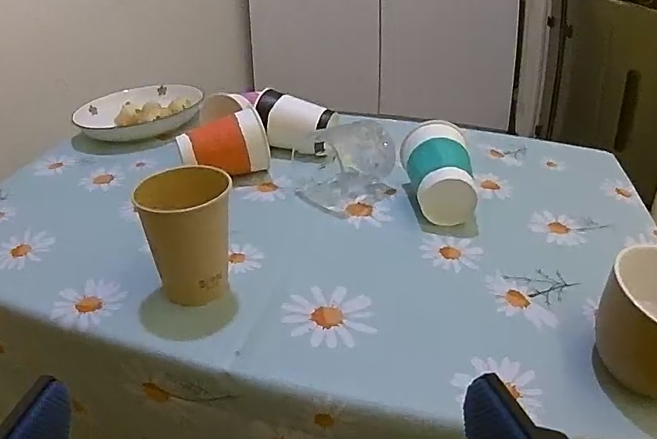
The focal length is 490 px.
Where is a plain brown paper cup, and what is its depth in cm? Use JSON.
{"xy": [189, 266], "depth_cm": 34.2}
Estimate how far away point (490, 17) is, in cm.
143.5
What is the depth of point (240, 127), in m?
0.511
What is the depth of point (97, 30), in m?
1.069
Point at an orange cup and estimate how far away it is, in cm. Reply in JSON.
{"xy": [232, 144], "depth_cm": 51.0}
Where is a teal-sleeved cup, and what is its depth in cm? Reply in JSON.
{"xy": [435, 158], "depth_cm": 43.0}
